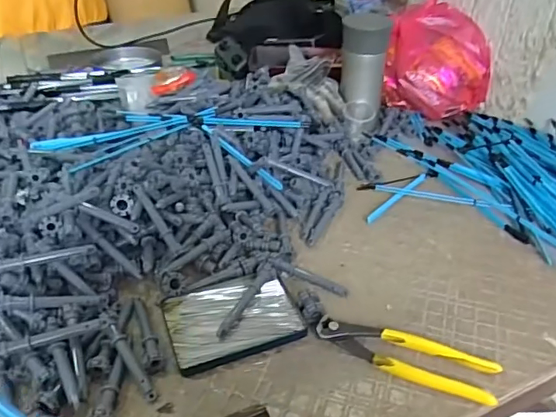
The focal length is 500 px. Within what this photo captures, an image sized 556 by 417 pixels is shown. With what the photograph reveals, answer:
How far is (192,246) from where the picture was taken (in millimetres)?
552

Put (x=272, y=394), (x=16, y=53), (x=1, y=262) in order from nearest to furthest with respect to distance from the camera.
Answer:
1. (x=272, y=394)
2. (x=1, y=262)
3. (x=16, y=53)

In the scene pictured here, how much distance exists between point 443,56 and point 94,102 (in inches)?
22.29

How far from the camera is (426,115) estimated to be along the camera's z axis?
849mm

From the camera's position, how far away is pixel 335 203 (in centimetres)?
64.3

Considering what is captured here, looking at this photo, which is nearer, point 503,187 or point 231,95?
point 503,187

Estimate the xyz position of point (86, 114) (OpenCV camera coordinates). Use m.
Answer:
(-0.297, -0.145, 0.798)

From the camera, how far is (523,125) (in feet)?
2.58

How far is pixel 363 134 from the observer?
2.538ft

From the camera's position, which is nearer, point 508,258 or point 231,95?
point 508,258

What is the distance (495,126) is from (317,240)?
1.166 ft

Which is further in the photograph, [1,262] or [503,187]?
[503,187]

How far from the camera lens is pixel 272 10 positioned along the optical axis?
3.507 ft

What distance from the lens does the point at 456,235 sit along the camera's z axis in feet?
1.97

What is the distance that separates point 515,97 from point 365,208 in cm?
34.8

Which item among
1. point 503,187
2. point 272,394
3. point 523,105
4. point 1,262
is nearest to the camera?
point 272,394

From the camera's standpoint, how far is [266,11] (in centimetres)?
108.7

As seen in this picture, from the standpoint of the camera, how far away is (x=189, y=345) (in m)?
0.48

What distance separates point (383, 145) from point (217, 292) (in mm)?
371

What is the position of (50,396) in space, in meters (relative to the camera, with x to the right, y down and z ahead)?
(-0.192, 0.159, 0.419)

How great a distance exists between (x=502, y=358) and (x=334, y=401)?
167 millimetres

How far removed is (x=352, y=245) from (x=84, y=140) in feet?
1.29

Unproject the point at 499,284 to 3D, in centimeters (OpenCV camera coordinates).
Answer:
(24.3, 8.3, 53.6)
